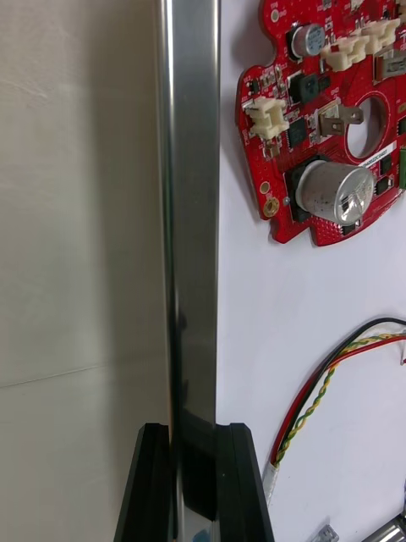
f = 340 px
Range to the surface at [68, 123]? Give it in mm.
The camera is separated from the surface at [68, 123] by 101 mm.
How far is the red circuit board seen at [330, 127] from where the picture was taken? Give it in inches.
Measured from the camera, the red circuit board seen at [330, 127] is 5.1 in away.
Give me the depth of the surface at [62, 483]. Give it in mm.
In this image, the depth of the surface at [62, 483] is roughly 140 mm.
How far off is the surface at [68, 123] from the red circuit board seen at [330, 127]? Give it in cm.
The actual distance between the red circuit board seen at [330, 127] and the surface at [68, 123] is close to 9.6 cm.
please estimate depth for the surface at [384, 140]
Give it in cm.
The surface at [384, 140] appears at a camera distance of 14.6 cm.
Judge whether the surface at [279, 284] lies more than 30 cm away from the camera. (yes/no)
no
